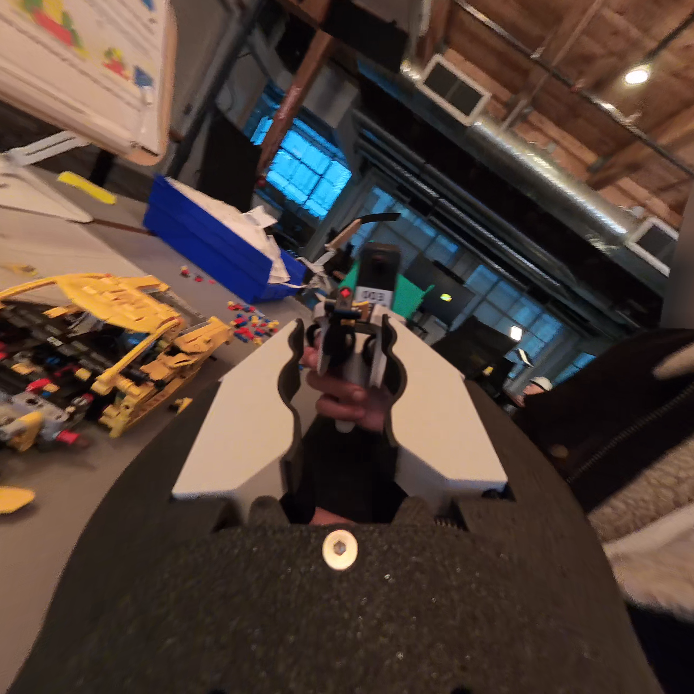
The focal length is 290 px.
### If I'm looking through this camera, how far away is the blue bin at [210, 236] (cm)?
54.9

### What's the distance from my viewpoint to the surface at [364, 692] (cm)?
3.6

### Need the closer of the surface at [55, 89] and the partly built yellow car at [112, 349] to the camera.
partly built yellow car at [112, 349]

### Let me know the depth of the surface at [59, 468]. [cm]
17.0

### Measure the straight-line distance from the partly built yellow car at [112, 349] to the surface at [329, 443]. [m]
0.211

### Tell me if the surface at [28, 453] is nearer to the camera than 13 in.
yes

